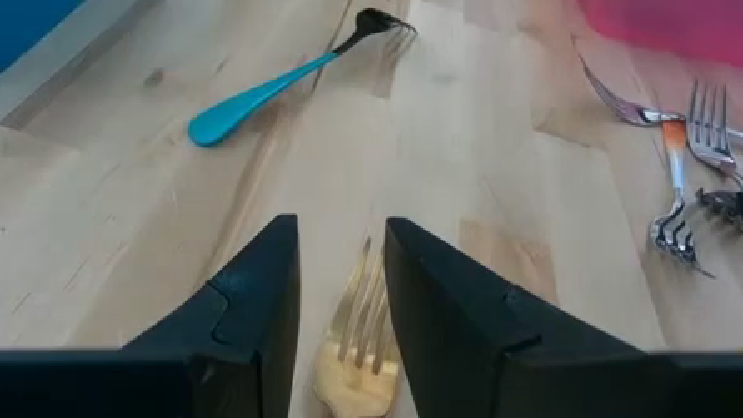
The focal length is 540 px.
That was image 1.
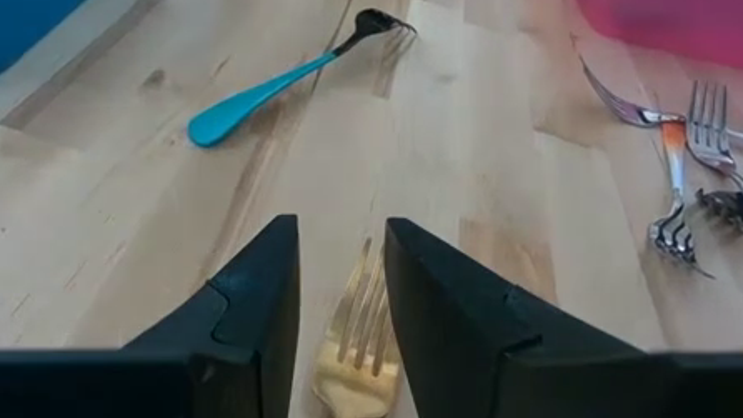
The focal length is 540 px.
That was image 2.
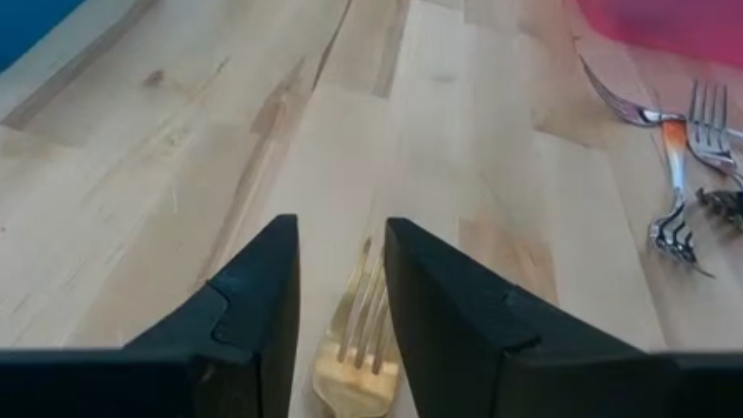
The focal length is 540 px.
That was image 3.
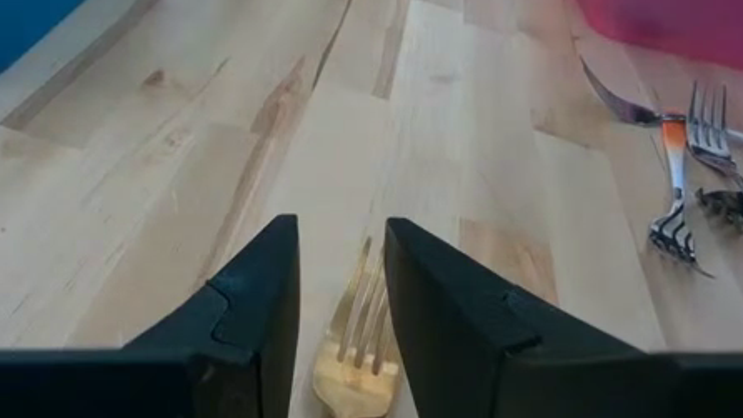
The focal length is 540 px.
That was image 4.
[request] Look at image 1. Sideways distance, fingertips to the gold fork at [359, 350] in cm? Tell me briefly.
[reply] 1.3 cm right, approximately.
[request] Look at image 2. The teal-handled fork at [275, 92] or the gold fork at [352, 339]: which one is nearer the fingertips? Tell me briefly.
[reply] The gold fork is the closer one.
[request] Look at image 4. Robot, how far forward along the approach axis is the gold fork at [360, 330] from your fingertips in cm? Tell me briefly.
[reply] Roughly 6.9 cm.
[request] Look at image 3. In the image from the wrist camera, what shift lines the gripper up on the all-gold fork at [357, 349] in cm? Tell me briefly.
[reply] That's 1.1 cm right and 7.4 cm down.
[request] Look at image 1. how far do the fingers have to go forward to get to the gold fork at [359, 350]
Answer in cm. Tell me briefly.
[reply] About 6.0 cm along the axis.
